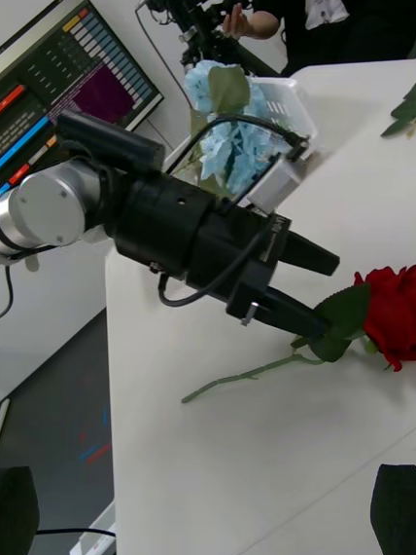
[request] Give the depth of the rose near x=398, y=311 relative to the camera.
[reply] 29.5 cm
[request] Measure the surface at x=340, y=544 to the rose near x=398, y=311, straight line.
[reply] 17.6 cm
[request] distance the monitor near x=54, y=93 and the surface at x=165, y=92
[reply] 62.3 cm
[request] Distance between the surface at x=350, y=56 and the surface at x=343, y=109 please
[reply] 82.3 cm
[request] Let me know the depth of the surface at x=343, y=109.
[reply] 69.6 cm
